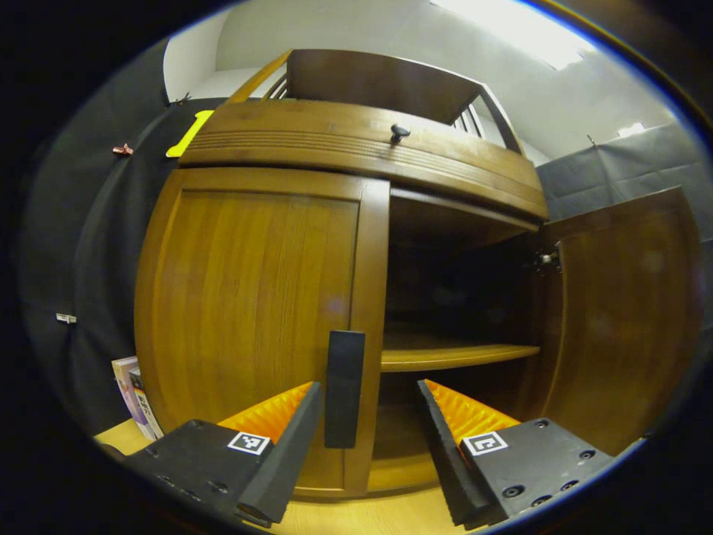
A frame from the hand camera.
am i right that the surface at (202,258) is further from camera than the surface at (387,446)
no
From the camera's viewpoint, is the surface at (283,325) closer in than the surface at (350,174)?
yes
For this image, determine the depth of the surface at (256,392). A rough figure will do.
20 cm
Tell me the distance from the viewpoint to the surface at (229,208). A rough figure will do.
22 cm
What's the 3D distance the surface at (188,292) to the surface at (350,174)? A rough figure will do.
23 cm
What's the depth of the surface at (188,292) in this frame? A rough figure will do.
20 cm
